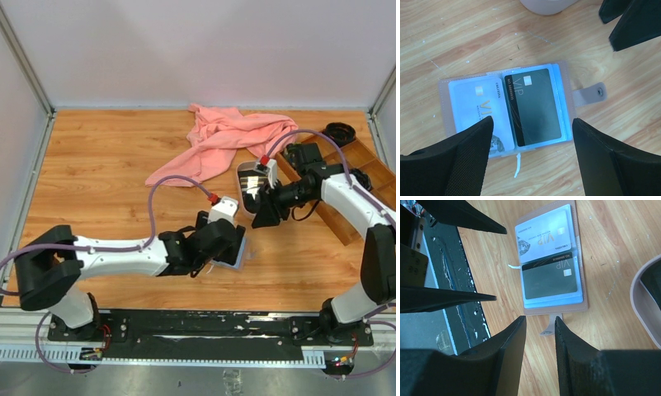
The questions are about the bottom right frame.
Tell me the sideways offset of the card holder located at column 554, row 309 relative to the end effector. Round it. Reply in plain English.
Best guess: 2 centimeters right.
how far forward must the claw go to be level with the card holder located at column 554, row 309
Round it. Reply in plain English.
Roughly 7 centimeters.
